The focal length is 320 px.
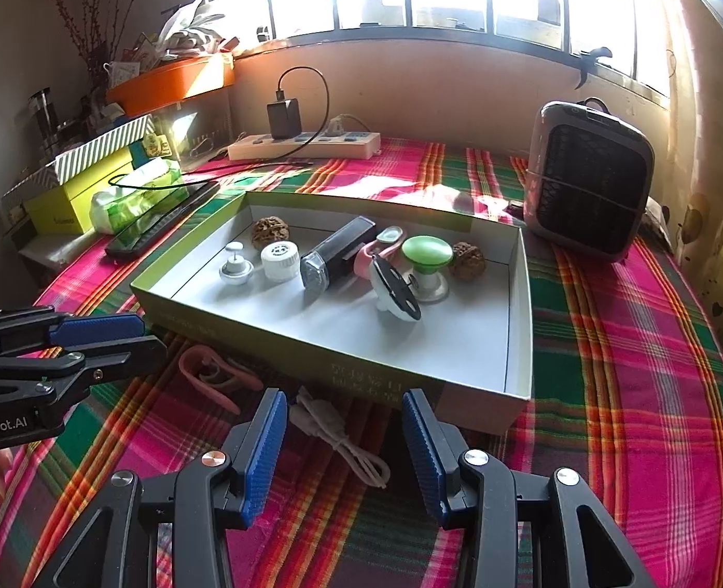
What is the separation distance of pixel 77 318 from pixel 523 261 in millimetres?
267

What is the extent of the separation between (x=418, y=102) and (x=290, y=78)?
0.855 ft

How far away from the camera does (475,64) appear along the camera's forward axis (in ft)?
1.364

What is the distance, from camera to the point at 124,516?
4.3cm

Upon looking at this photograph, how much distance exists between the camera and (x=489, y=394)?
4.61 inches

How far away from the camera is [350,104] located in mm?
535

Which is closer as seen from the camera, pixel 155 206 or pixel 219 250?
pixel 219 250

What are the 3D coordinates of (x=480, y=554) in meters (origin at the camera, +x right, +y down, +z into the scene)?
(0.024, 0.049, 0.043)

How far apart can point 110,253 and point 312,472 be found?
331 mm

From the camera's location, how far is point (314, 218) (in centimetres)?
27.1

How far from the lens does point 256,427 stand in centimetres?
8.7

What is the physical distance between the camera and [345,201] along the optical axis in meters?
0.252

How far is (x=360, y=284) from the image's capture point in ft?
0.725

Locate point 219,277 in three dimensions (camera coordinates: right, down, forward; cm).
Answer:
(-11.1, -1.4, 23.4)

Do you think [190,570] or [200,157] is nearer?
[190,570]

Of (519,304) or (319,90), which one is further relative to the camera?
(319,90)

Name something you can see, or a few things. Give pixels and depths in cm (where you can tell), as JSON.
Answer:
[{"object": "coiled white cable", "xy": [344, 436]}, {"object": "plaid-covered counter", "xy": [629, 332]}, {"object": "white cap", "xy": [280, 260], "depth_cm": 21.5}, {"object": "power strip", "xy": [305, 145], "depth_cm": 44.1}, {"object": "small heater", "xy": [590, 176], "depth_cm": 20.2}, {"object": "shallow cardboard box", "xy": [520, 332], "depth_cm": 15.7}]

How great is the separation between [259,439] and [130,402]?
13.4 centimetres
